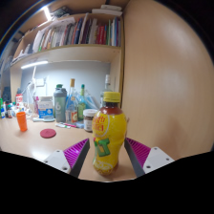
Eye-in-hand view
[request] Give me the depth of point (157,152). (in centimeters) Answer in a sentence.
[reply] Seen from the camera, point (157,152) lies at a depth of 7.9 cm.
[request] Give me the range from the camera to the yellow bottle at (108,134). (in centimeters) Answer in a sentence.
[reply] The distance from the camera to the yellow bottle at (108,134) is 12.9 cm.
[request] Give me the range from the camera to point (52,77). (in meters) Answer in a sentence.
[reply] In this image, the depth of point (52,77) is roughly 0.659 m.
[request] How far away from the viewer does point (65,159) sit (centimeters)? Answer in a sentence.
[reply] The distance from the camera to point (65,159) is 7.4 cm.
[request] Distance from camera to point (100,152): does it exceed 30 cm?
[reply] no
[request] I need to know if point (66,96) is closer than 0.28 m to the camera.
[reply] no
